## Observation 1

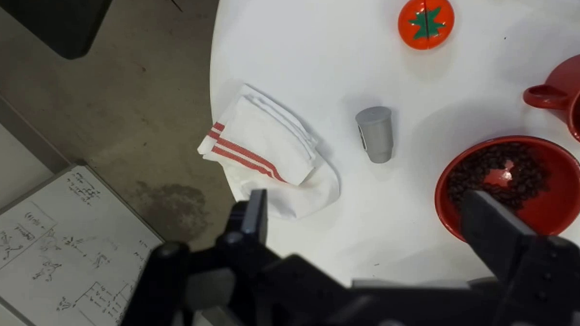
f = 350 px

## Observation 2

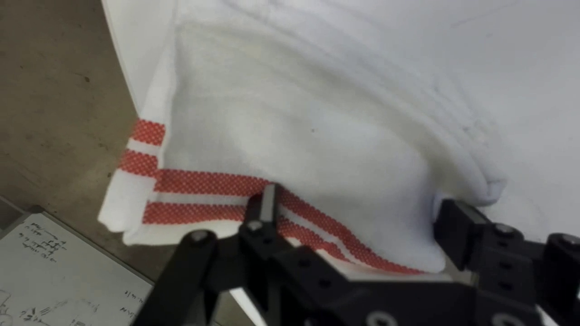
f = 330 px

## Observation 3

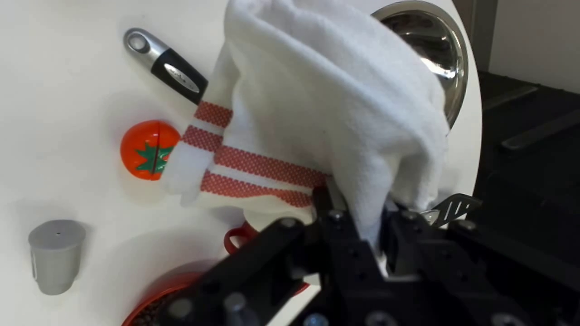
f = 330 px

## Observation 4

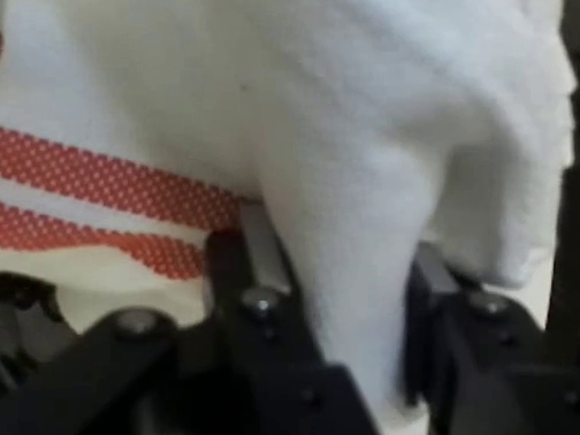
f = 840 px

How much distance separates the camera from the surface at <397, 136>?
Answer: Approximately 14 cm
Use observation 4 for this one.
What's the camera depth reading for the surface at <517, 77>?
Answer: Approximately 15 cm
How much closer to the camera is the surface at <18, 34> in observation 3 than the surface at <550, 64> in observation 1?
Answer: 14 cm
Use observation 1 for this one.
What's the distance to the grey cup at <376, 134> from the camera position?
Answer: Approximately 45 cm
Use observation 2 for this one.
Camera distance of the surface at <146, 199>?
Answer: Approximately 16 cm
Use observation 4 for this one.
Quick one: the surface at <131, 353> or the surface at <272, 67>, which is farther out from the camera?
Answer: The surface at <272, 67>
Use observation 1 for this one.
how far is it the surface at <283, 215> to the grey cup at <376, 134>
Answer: Approximately 19 cm
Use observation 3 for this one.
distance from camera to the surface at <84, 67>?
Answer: Approximately 30 cm
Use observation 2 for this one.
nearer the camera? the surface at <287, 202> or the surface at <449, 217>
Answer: The surface at <449, 217>
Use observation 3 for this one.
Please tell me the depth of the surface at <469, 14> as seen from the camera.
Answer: Approximately 125 cm
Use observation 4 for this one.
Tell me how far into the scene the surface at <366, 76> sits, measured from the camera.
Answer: Approximately 14 cm
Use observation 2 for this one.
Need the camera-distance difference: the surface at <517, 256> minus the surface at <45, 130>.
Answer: Approximately -105 cm
